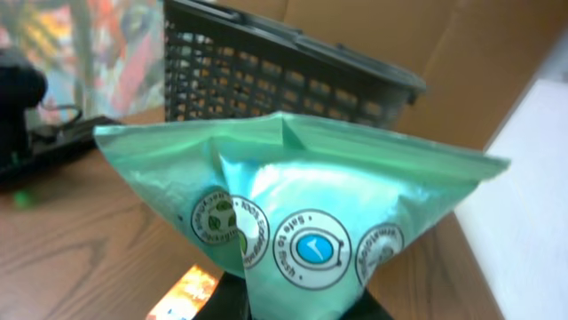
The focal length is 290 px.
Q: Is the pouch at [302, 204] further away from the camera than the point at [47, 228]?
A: No
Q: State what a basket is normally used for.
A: Holding or carrying things
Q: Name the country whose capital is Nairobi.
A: Kenya
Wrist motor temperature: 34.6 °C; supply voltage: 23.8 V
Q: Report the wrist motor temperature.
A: The wrist motor temperature is 34.6 °C.
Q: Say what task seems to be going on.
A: Picking up or moving a plastic packet
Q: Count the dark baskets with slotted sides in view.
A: One
